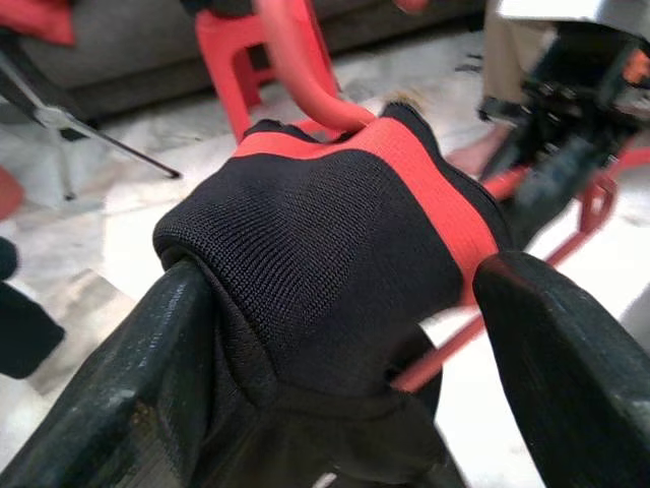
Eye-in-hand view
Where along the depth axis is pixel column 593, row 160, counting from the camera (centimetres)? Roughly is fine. around 18 centimetres
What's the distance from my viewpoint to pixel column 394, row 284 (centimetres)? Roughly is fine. around 10 centimetres
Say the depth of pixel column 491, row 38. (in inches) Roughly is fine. around 35 inches
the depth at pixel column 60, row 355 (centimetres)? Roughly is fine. around 102 centimetres
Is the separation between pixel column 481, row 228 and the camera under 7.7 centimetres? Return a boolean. false
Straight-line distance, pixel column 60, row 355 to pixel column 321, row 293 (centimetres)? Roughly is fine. around 118 centimetres
